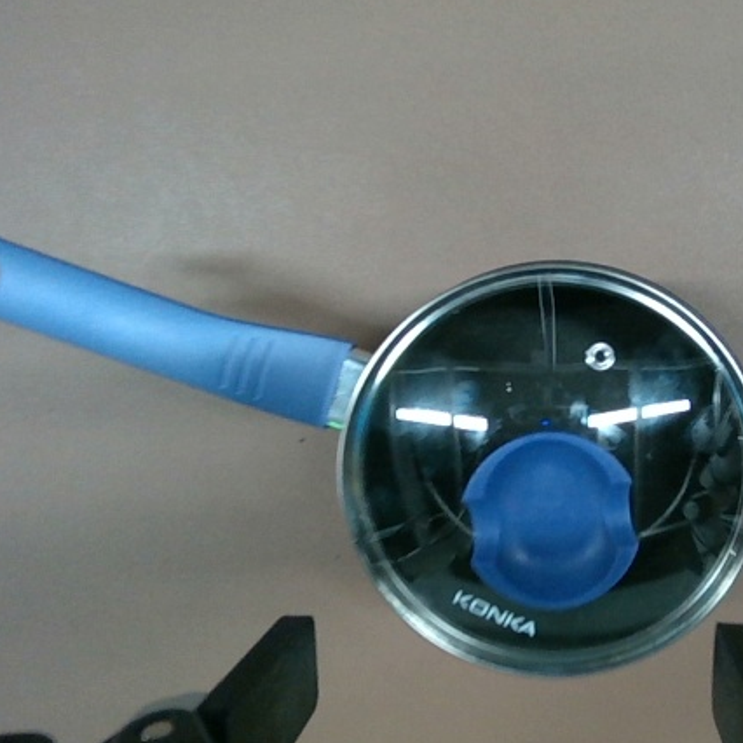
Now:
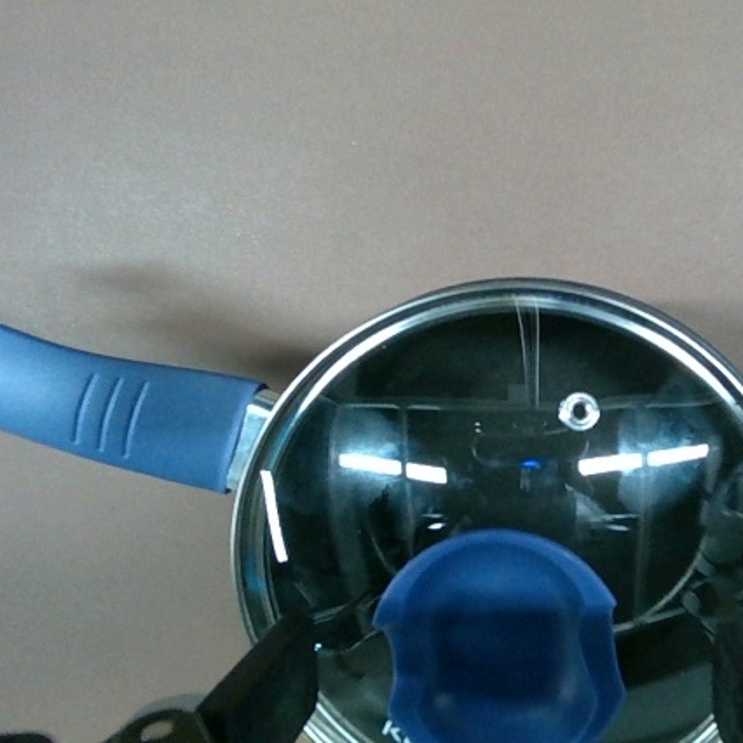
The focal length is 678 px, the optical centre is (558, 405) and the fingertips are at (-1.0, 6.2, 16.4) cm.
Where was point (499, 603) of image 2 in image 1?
[550, 483]
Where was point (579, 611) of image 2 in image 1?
[607, 488]
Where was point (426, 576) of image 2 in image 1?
[501, 464]
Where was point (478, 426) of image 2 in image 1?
[509, 385]
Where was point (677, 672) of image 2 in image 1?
[661, 577]
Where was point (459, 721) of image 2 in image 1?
[523, 569]
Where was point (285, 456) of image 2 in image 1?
[375, 399]
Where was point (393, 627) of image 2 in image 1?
[477, 499]
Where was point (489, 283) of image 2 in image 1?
[530, 264]
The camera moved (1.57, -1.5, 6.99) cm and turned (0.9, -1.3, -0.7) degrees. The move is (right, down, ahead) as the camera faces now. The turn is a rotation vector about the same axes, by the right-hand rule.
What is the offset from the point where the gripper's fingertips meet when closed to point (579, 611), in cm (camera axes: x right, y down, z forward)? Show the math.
In image 1: (607, 488)
Lens distortion: small
With the camera's turn undone = (607, 488) rotated by (-0.9, 1.3, 0.7) degrees = (622, 500)
Shift in y = 500 - 611 = -111 px
Pixels from centre = 500 - 405 = 95 px
Depth = (focal length · move down - pixels from centre · move ahead) / shift = (678 · (-1.5) - 95 · 6.99) / (-111) = (-1017 - 664.05) / (-111) = -1681.05 / (-111) = 15.1 cm
Right of the camera = (x - centre x) · depth / focal length = (579 - 558) · 15.1 / 678 = 0.5 cm
Down from the camera = (y - centre y) · depth / focal length = (611 - 405) · 15.1 / 678 = 4.6 cm
Offset = (right, down, depth) - fingertips = (0.5, 4.6, 15.1) - (-1.0, 6.2, 16.4) = (1.5, -1.6, -1.3) cm
If I closed now, would that point be between the fingertips? maybe
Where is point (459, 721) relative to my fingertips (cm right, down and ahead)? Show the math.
In image 1: (523, 569)
Lens distortion: small
With the camera's turn undone = (523, 569) rotated by (-0.9, 1.3, 0.7) degrees = (536, 580)
Shift in y = 580 - 721 = -141 px
Pixels from centre = 580 - 405 = 175 px
Depth = (focal length · move down - pixels from centre · move ahead) / shift = (678 · (-1.5) - 175 · 6.99) / (-141) = (-1017 - 1223.25) / (-141) = -2240.25 / (-141) = 15.9 cm
Right of the camera = (x - centre x) · depth / focal length = (459 - 558) · 15.9 / 678 = -2.3 cm
Down from the camera = (y - centre y) · depth / focal length = (721 - 405) · 15.9 / 678 = 7.4 cm
Offset = (right, down, depth) - fingertips = (-2.3, 7.4, 15.9) - (-1.0, 6.2, 16.4) = (-1.3, 1.2, -0.5) cm
If I closed now, would that point be between the fingertips? maybe
